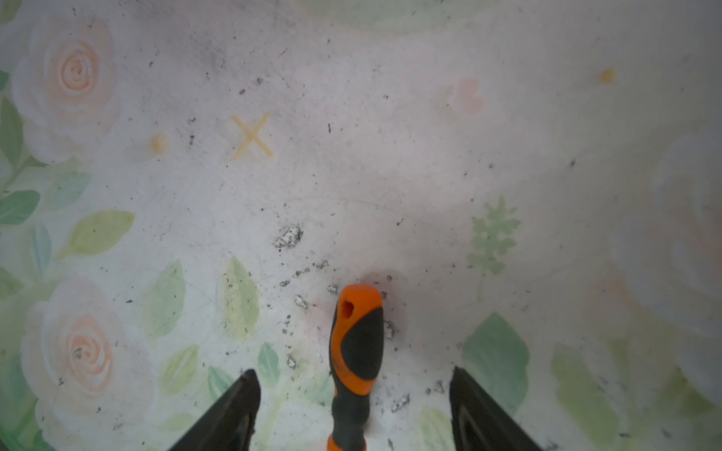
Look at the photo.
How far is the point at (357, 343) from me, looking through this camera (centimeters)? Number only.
11.8
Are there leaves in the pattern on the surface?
Yes, green ones.
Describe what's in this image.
An orange and black tool handle lies on a worn, pale floral-patterned surface, with two dark gripper fingers at the bottom edge of the view.
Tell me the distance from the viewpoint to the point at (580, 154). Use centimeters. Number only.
11.5
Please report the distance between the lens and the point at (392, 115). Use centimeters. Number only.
13.1
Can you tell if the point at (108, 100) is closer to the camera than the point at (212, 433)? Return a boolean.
false
